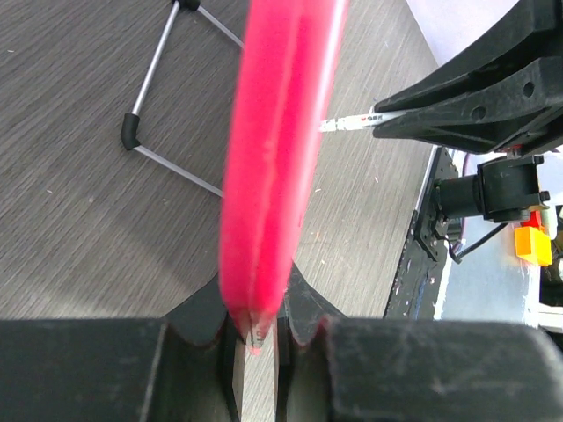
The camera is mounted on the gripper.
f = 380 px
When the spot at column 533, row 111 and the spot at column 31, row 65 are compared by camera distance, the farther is the spot at column 31, row 65.
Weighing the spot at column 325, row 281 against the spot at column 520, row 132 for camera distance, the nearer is the spot at column 520, row 132.
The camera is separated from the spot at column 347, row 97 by 483 millimetres.
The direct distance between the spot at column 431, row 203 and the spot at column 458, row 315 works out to 190 millimetres.
